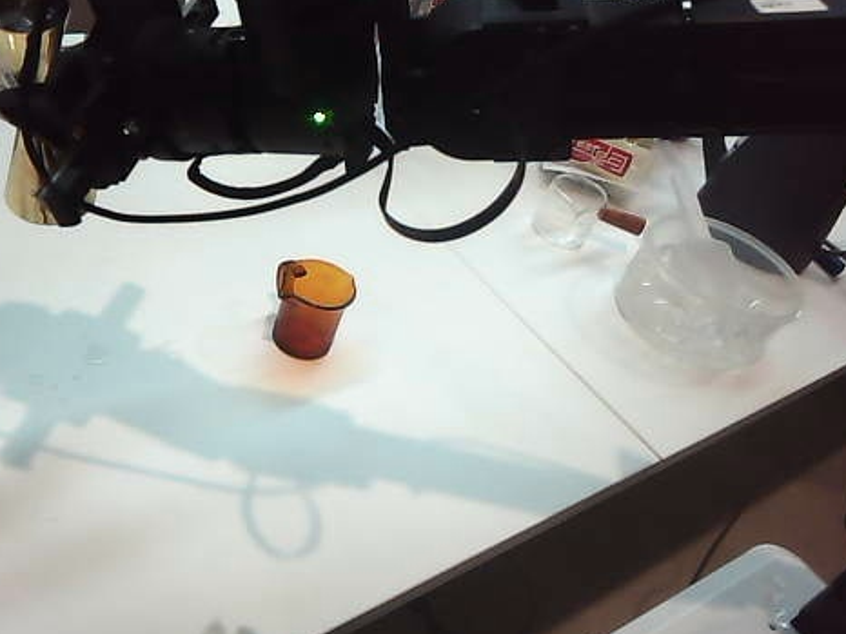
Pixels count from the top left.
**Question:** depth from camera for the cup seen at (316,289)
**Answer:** approximately 25.8 in

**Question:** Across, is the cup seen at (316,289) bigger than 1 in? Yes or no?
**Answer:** yes

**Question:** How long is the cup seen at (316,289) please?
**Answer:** approximately 3.1 in

